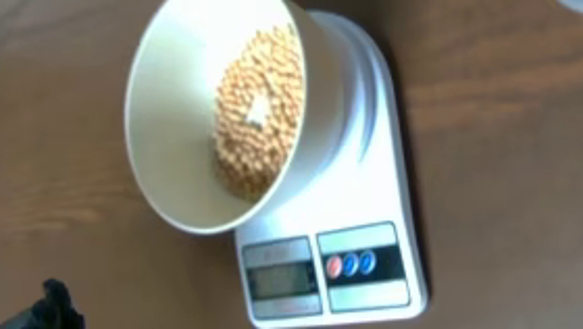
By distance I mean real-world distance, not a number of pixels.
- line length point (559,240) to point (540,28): 0.13m.
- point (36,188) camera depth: 0.77m.
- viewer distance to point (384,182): 0.44m.
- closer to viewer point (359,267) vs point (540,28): Point (540,28).
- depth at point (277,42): 0.48m.
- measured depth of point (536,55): 0.40m.
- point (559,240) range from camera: 0.39m.
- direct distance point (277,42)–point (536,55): 0.18m.
